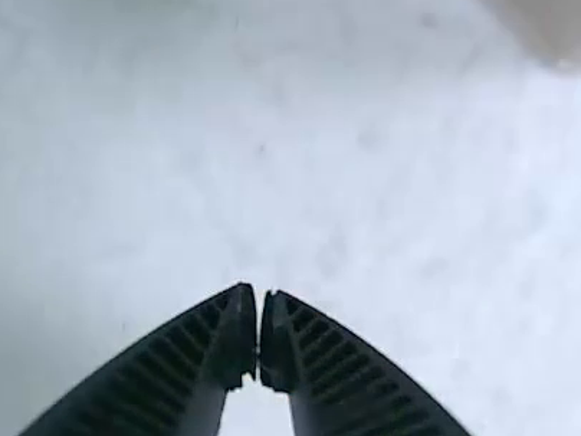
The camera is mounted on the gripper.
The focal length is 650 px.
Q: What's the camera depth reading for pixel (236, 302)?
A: 0.13 meters
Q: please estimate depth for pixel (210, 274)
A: 0.25 meters
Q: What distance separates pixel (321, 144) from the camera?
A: 0.26 meters
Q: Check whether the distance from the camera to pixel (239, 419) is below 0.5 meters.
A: yes
